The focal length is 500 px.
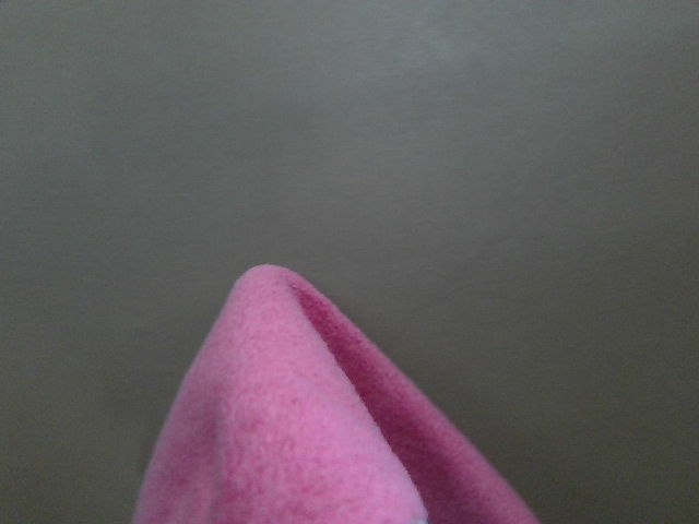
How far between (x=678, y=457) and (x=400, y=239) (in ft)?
0.45

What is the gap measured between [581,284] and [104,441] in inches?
8.03

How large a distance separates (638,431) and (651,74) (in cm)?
14.5

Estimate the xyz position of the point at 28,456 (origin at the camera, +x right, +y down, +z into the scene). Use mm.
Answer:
(-133, 81, 207)

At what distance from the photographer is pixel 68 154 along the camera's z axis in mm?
217

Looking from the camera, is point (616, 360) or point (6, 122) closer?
point (616, 360)

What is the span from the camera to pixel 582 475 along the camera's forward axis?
19.6cm

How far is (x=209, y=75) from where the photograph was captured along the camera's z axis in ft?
0.71

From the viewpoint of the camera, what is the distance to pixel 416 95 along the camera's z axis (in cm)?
21.2

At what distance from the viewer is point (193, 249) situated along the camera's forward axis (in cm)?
21.1

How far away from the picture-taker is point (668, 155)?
0.20 metres

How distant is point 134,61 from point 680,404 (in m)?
0.27

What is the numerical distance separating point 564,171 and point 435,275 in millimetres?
68

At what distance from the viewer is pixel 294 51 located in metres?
0.22

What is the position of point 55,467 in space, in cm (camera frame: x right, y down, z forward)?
(-12.1, 8.5, 20.6)

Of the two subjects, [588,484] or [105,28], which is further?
[105,28]

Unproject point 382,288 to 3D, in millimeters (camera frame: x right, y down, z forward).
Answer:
(13, 12, 206)

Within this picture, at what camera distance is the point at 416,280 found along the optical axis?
206 mm

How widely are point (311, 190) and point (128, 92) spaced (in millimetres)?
91

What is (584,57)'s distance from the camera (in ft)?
0.69
